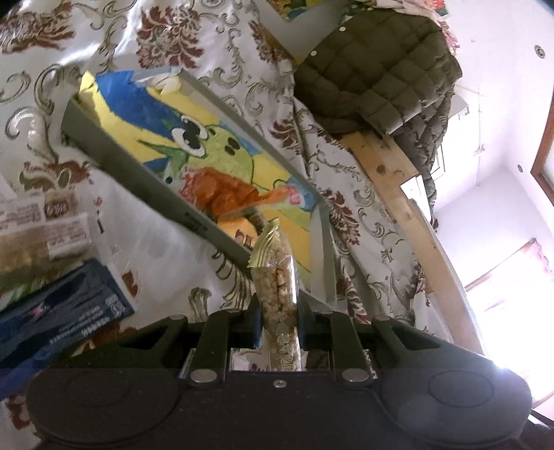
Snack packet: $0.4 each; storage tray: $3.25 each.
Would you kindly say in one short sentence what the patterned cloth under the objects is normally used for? It is normally used to cover and protect a table.
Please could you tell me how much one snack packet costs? $0.4 each
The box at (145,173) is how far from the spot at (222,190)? Approx. 8.4 cm
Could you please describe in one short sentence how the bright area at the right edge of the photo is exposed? It is overexposed and looks washed out to white.
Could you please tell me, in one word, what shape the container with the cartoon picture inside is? Rectangular
